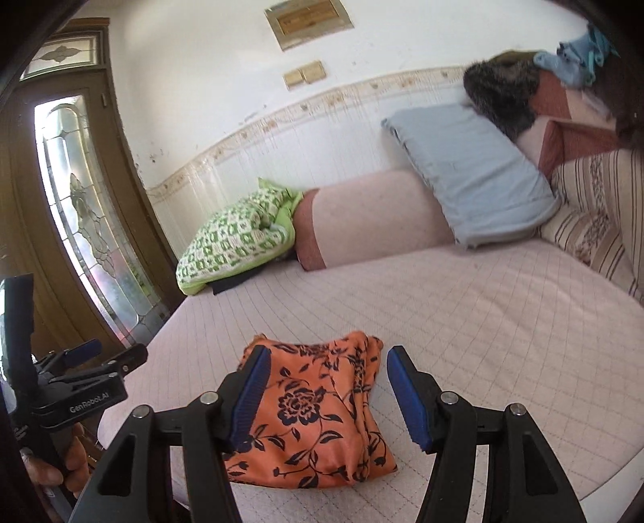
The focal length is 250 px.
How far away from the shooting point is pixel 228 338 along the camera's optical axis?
604 millimetres

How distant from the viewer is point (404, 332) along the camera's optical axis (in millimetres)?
447

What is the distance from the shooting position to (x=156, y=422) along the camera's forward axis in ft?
0.210

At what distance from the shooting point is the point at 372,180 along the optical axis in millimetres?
795

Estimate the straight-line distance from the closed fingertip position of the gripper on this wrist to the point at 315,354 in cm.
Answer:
27.8

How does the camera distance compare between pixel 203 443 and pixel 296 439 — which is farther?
pixel 296 439

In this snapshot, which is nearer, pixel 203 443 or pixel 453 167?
pixel 203 443

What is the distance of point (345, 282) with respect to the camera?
677 mm

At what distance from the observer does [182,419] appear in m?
0.068

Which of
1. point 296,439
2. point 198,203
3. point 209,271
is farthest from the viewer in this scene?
point 198,203

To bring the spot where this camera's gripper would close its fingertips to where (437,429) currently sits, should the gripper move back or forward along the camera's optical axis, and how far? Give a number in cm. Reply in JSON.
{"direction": "back", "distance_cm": 6.3}

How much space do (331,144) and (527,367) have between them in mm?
996

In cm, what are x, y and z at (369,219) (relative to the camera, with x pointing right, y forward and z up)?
(13.4, 74.0, 19.7)

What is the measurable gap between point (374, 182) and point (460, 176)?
1.000 ft

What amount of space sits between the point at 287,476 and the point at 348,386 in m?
0.141

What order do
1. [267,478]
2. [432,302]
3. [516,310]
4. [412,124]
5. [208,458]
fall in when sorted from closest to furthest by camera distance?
1. [208,458]
2. [267,478]
3. [516,310]
4. [432,302]
5. [412,124]

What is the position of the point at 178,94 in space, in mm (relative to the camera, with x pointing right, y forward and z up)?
(-782, 838, 996)

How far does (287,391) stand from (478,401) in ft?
0.923

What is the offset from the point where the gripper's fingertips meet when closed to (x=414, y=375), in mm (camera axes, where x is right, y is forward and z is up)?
(36, -34, -3)

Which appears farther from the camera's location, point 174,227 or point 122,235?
point 174,227

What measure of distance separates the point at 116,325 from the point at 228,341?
0.808m

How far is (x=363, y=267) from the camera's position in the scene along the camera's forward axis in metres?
0.718

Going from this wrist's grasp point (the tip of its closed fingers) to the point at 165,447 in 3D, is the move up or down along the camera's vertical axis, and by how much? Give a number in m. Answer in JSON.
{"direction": "down", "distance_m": 0.024}

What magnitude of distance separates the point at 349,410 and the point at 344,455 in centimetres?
5.9

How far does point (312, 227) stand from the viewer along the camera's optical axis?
31.60 inches

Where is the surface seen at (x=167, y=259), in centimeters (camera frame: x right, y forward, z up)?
(-93.4, 123.5, 13.8)

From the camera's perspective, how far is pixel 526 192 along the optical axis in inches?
18.86
